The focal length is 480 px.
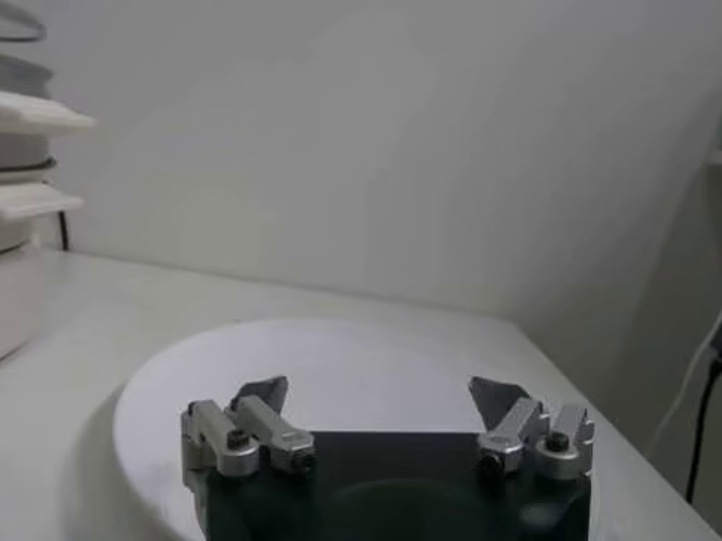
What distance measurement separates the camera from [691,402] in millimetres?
695

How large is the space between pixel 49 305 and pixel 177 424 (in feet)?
0.880

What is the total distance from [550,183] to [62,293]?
2.010 feet

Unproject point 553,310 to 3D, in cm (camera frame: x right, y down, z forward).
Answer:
(28.3, 5.9, 70.6)

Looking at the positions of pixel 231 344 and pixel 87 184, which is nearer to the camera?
pixel 231 344

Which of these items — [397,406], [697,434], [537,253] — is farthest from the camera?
[537,253]

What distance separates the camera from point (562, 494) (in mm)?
136

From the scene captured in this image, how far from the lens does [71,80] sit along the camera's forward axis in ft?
1.976

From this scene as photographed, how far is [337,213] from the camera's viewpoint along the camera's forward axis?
2.138ft

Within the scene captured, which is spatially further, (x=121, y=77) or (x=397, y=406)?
(x=121, y=77)

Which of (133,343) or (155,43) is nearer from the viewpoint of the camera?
(133,343)

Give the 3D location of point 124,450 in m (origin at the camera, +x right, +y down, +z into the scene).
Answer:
(-0.130, 0.099, 0.261)

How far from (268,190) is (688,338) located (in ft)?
2.173

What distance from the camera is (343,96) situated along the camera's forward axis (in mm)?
613

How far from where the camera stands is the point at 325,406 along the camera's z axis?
0.383 metres

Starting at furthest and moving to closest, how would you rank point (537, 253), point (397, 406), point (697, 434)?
point (537, 253)
point (697, 434)
point (397, 406)

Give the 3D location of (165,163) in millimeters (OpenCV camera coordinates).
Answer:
(-256, -139, 628)

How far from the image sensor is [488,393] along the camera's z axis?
0.685 feet

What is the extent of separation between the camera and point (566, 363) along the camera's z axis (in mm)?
732

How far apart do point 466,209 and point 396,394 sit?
326mm

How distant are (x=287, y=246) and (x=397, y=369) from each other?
0.920 feet

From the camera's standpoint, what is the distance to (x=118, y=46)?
59.4 cm

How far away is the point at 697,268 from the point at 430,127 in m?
0.444
